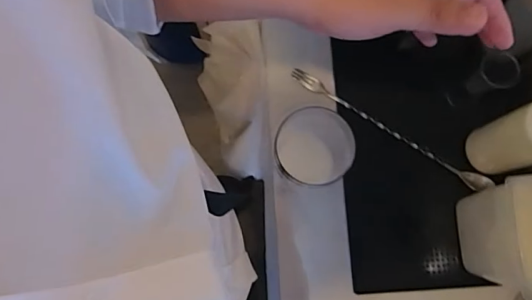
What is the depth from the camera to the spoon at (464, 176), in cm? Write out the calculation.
Edge pixels: (291, 73), (488, 188)
Actual span across the line of sight ≈ 31.9 cm
Apparent span = √((488 − 291)² + (188 − 73)²) = 228 px
Focal length ≈ 430 px
Distance from the camera = focal length × actual span / apparent span = 430 × 31.9 / 228 = 60.2 cm
